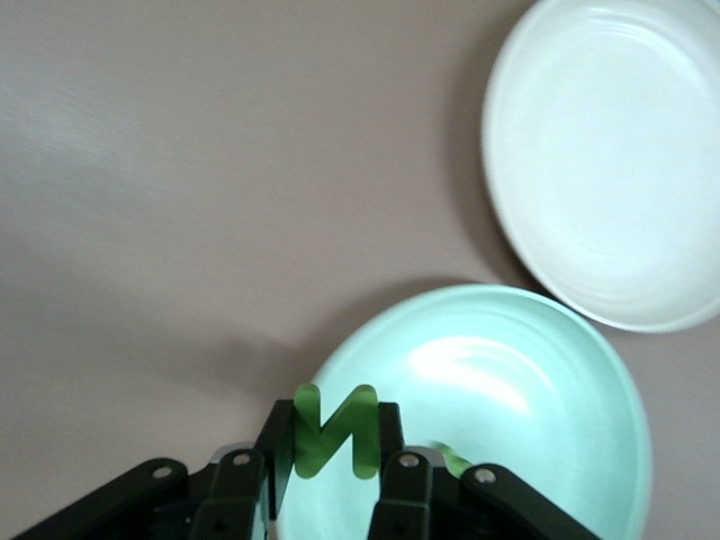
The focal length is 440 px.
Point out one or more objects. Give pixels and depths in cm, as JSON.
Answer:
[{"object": "green N-shaped letter", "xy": [334, 431], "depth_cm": 14.8}]

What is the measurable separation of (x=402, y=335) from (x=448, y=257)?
2.09 inches

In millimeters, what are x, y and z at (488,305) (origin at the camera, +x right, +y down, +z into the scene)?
(65, 16, 226)

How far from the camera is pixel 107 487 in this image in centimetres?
10.5

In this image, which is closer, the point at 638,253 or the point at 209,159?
the point at 209,159

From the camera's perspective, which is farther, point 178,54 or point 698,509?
point 698,509

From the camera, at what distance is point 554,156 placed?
0.829 feet

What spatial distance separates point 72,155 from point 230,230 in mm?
77

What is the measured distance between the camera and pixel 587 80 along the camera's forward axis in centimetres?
25.6

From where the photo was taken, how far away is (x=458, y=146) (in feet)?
0.794

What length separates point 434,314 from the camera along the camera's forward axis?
221 mm

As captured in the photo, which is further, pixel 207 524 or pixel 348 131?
pixel 348 131

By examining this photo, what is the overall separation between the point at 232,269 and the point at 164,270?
0.102 ft

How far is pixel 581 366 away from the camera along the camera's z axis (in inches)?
9.66

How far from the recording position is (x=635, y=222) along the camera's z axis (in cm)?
26.6

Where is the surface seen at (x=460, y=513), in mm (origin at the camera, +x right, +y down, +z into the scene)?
(24, 58, 105)

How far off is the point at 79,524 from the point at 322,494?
0.137 m

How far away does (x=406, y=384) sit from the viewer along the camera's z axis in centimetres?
22.9
